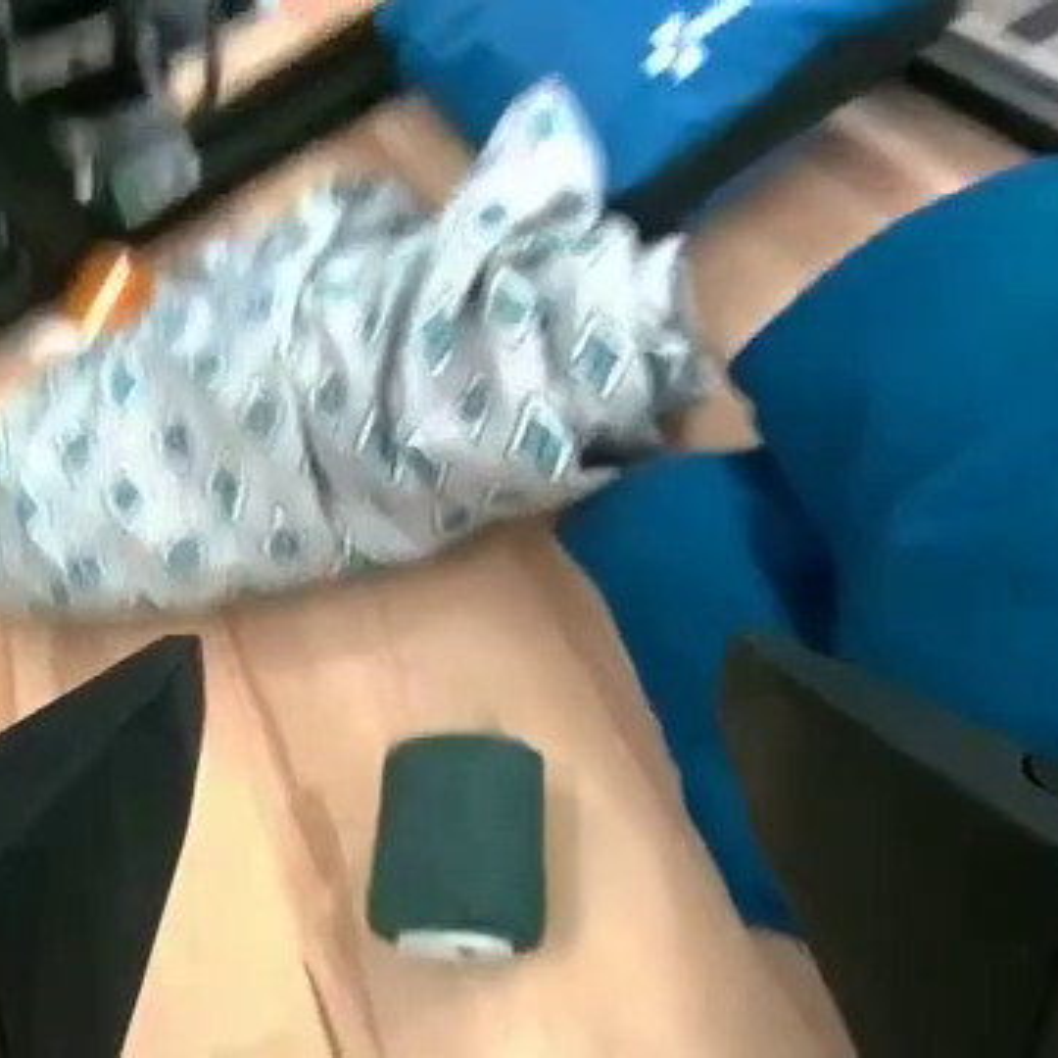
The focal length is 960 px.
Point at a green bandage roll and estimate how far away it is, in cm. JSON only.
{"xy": [459, 865], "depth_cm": 24.6}
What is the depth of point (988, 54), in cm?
35.7
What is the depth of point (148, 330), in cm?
35.2
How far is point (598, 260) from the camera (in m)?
0.293
